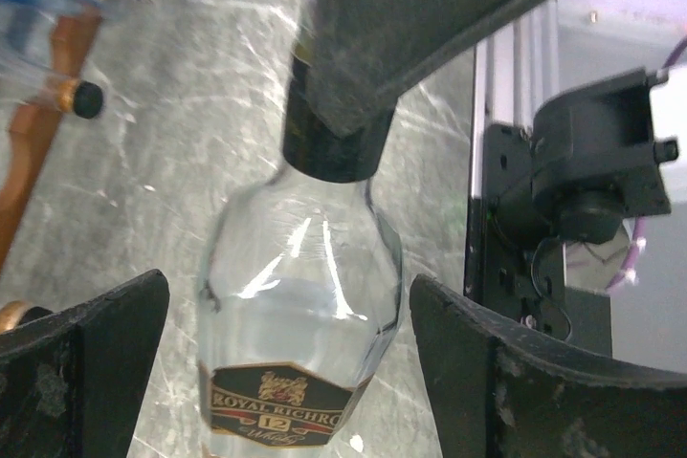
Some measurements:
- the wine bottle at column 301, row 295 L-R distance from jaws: Right: 0.6 centimetres.
